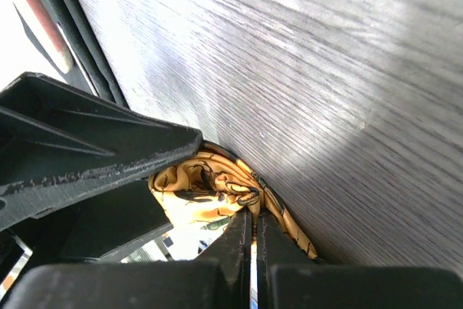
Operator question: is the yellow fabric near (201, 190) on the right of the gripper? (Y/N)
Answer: N.
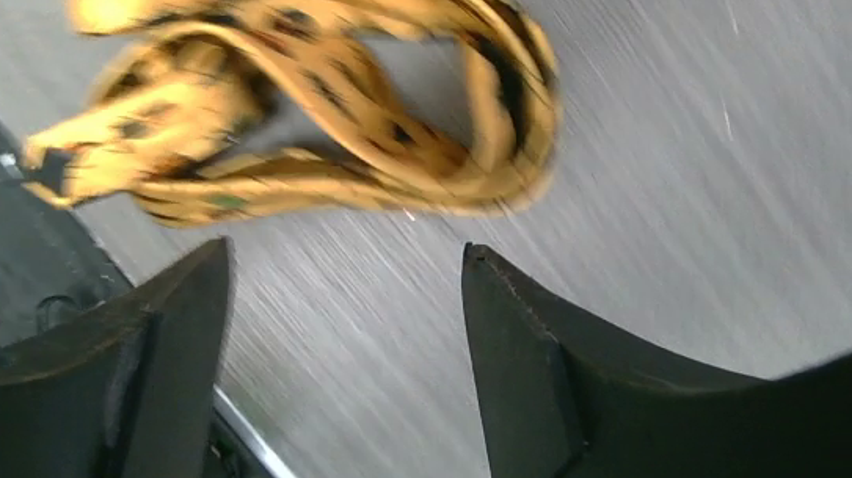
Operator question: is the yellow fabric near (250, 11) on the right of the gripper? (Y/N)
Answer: N.
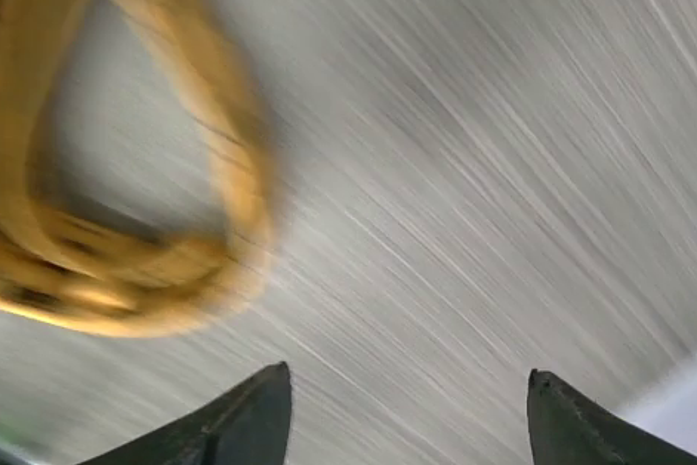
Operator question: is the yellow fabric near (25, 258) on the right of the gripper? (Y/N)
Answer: N.
